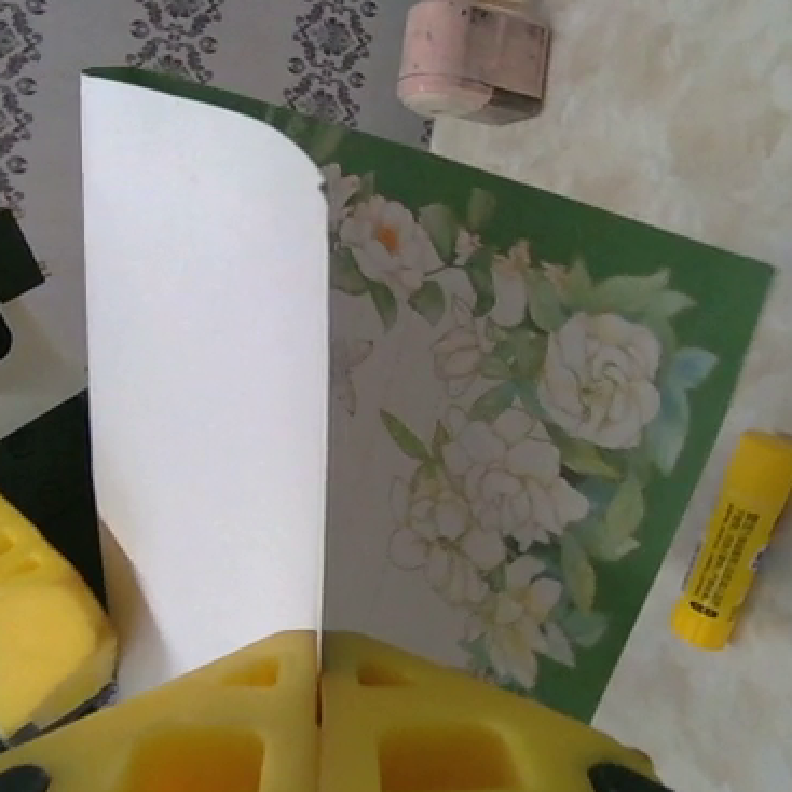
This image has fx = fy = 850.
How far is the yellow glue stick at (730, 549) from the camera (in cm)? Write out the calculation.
True size: about 9.9 cm
Edges: (693, 644), (776, 436)
Size in the image = sqrt((776 - 693)^2 + (644 - 436)^2) = 224 px
Depth = focal length * true size / size in the image = 850 * 9.9 / 224 = 37.6 cm
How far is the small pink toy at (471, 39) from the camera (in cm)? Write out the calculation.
True size: about 9.1 cm
Edges: (407, 33), (547, 48)
Size in the image = sqrt((547 - 407)^2 + (48 - 33)^2) = 141 px
Depth = focal length * true size / size in the image = 850 * 9.1 / 141 = 54.9 cm
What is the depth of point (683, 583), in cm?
40.6
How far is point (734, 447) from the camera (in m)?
0.387
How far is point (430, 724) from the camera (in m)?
0.071
